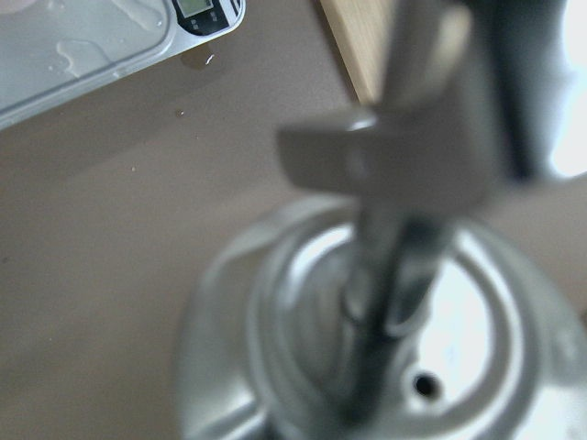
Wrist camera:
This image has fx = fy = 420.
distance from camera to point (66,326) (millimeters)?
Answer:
292
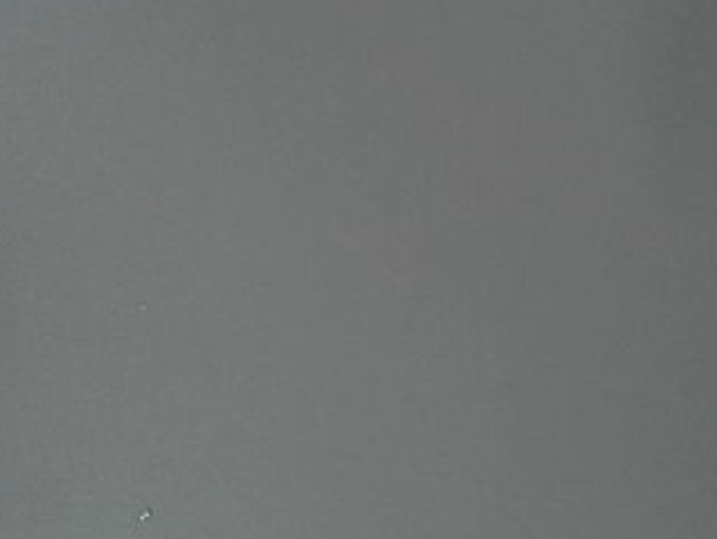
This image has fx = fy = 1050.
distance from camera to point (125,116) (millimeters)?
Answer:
338
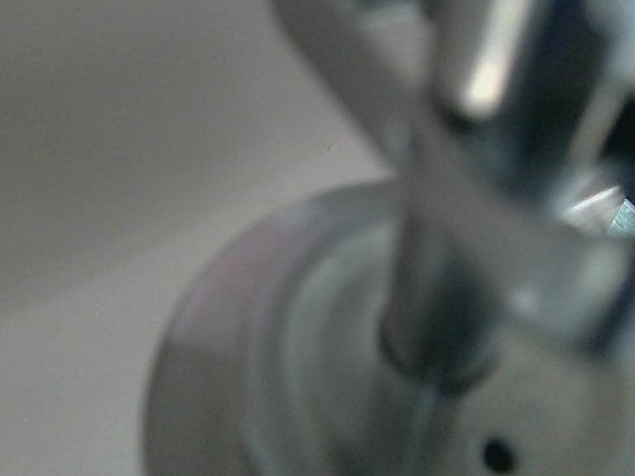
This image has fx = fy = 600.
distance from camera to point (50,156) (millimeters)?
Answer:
314
